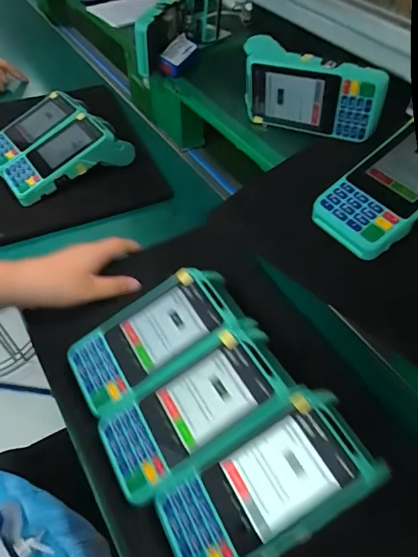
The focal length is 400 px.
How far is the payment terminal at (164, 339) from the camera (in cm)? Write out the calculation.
Edge pixels: (78, 384), (222, 283)
Actual span ≈ 16.4 cm
Apparent span = sqrt((222 - 78)^2 + (384 - 283)^2) = 176 px
Distance = focal length * actual span / apparent span = 400 * 16.4 / 176 = 37.3 cm
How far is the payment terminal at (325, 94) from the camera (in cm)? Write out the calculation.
Edge pixels: (245, 68), (384, 103)
Actual span ≈ 15.9 cm
Apparent span = sqrt((384 - 245)^2 + (103 - 68)^2) = 143 px
Distance = focal length * actual span / apparent span = 400 * 15.9 / 143 = 44.5 cm
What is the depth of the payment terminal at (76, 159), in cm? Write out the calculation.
Edge pixels: (16, 199), (113, 133)
Actual span ≈ 15.9 cm
Apparent span = sqrt((113 - 16)^2 + (199 - 133)^2) = 117 px
Distance = focal length * actual span / apparent span = 400 * 15.9 / 117 = 54.4 cm
